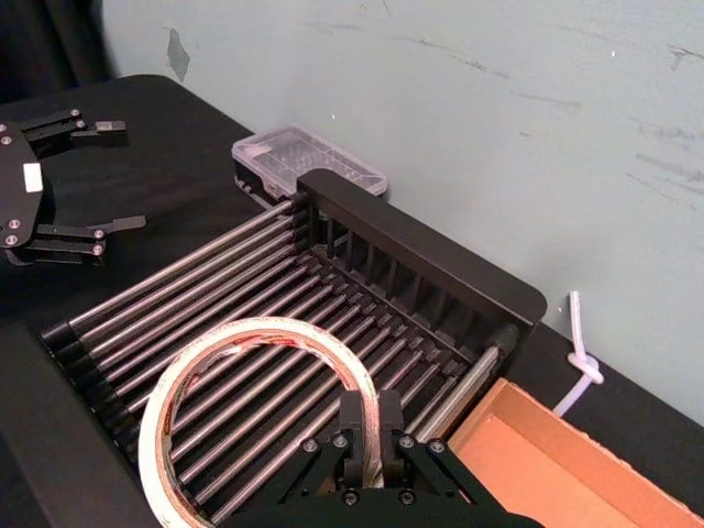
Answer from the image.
farther from camera (the point at (615, 427) vs the point at (102, 75)): the point at (102, 75)
the point at (518, 314) observed depth: 0.265 m
estimated depth of the point at (66, 440): 0.196 m
